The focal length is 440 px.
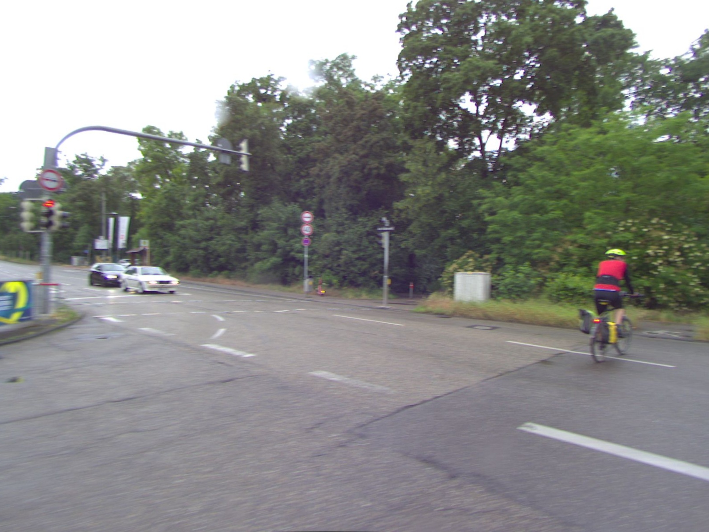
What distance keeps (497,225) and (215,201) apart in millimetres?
29493

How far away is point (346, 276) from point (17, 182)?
18486 millimetres

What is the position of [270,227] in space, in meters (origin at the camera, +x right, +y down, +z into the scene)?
(-6.00, -2.67, 30.98)

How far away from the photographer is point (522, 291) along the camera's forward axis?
580 inches

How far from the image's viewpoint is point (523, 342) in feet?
29.7

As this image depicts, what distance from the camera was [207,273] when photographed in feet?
120

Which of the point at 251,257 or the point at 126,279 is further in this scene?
the point at 251,257

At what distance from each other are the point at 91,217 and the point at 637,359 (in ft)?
270

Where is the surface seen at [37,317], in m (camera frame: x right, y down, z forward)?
(-8.16, 1.28, 10.79)

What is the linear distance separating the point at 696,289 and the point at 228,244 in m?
28.6

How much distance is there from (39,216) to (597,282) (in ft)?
300

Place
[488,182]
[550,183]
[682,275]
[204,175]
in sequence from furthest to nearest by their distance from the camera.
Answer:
[204,175]
[488,182]
[550,183]
[682,275]

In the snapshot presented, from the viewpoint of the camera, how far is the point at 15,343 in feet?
26.9

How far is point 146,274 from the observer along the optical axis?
20.6 m

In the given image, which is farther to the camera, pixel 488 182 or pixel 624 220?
pixel 488 182

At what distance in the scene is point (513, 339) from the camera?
9.48m

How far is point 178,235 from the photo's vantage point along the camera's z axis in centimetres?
4426

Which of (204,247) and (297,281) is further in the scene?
(204,247)

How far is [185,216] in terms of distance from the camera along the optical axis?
4148 cm

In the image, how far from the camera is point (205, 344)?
8.06 metres

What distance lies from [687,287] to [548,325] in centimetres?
652

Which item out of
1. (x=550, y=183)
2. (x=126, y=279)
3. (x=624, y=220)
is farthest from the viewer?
(x=126, y=279)

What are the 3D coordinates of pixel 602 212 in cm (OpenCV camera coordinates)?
(972, -201, 1771)
